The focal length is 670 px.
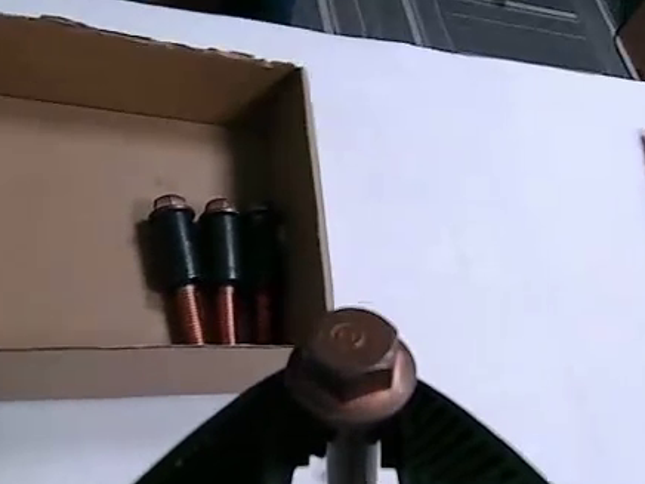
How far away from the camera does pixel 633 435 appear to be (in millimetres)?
357

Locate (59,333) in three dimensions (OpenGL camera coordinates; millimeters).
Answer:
(-113, -40, -300)

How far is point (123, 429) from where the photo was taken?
0.940ft

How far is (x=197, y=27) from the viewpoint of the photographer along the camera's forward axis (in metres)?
0.432

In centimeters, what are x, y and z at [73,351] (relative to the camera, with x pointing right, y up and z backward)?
(-8.9, -3.9, -24.8)

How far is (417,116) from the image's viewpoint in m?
0.451

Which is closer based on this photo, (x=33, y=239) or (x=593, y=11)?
(x=33, y=239)

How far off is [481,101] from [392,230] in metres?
0.149

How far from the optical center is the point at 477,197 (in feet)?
1.399

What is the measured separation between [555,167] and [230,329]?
274 millimetres

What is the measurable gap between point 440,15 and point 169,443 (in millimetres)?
1808

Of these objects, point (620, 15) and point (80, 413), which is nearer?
point (80, 413)

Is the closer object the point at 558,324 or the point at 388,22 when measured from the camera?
the point at 558,324

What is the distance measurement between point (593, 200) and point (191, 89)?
0.281 m

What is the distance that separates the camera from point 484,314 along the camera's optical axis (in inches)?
14.78

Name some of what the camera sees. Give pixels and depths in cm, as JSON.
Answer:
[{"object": "copper bolt", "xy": [349, 373], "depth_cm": 11.1}]

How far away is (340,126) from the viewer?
1.394ft

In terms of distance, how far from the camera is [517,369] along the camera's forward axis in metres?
0.361
